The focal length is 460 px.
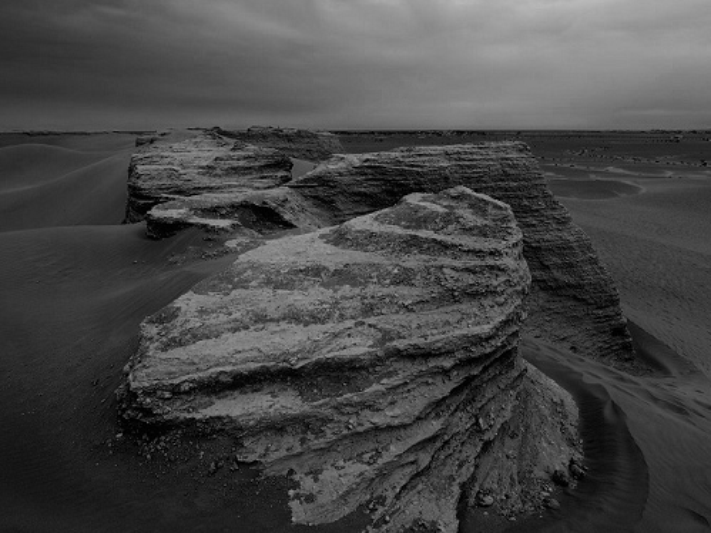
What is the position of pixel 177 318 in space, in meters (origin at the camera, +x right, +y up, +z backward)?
(-1.82, -0.53, -4.80)

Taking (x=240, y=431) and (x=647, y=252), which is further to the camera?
(x=647, y=252)

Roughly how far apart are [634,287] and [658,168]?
41.1m

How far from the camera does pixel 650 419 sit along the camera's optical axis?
6497mm

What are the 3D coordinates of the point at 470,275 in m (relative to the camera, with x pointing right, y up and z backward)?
(1.36, -0.11, -5.31)

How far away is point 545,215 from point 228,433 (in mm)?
8340

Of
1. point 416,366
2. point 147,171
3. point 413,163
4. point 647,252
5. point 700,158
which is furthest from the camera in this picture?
point 700,158

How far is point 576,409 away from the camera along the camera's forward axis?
672 cm

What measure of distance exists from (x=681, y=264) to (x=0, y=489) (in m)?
20.1

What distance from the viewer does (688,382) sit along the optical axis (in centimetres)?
878

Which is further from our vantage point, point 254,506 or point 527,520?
point 527,520

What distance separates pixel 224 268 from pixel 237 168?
7480 millimetres

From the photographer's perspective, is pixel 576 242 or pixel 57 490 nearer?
pixel 57 490

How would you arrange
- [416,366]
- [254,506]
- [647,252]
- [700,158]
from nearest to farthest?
1. [254,506]
2. [416,366]
3. [647,252]
4. [700,158]

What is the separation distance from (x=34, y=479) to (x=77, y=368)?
1.46 m

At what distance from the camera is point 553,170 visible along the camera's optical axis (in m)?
45.0

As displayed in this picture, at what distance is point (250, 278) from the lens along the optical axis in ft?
17.5

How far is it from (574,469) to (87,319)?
6.71m

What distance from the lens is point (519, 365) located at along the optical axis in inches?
227

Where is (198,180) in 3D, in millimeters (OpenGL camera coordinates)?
(-4060, 2246, -12167)

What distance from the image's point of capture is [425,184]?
9570mm

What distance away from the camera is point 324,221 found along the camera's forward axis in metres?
9.86

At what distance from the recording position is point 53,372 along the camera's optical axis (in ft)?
17.8
